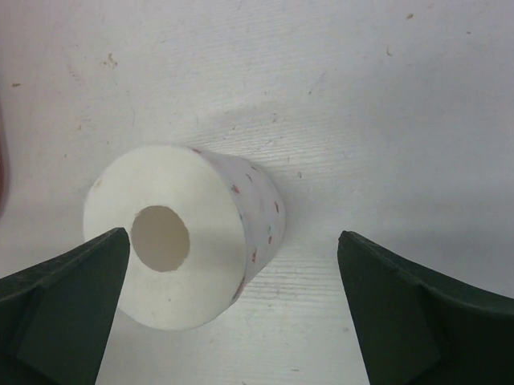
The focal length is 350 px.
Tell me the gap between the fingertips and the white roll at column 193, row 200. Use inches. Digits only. 2
